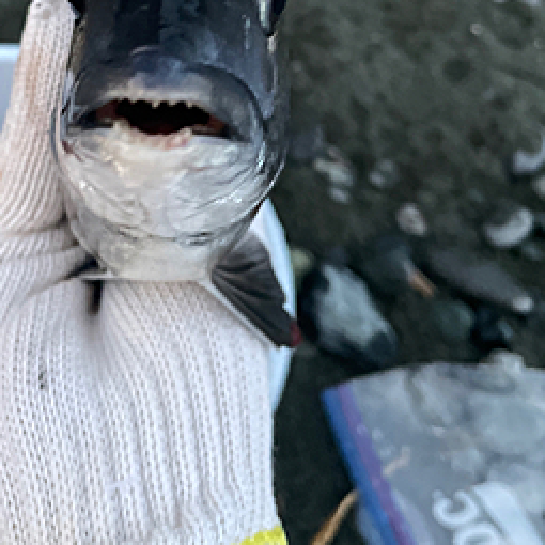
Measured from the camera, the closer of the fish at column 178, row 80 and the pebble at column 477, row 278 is the fish.
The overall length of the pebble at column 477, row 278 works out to five centimetres.
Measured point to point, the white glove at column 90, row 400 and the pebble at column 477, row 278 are twenty-three centimetres apart.
